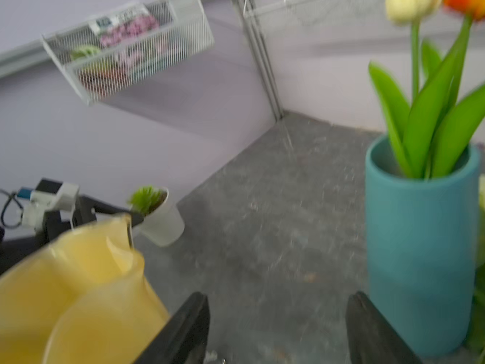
> Which edge of the teal vase, right or left as the camera sees it, should a person grab to hold it at the end nearest the gripper?
Left.
> To slide the teal vase away from the centre of the photo, which side of it should you push on, left or right?
Left.
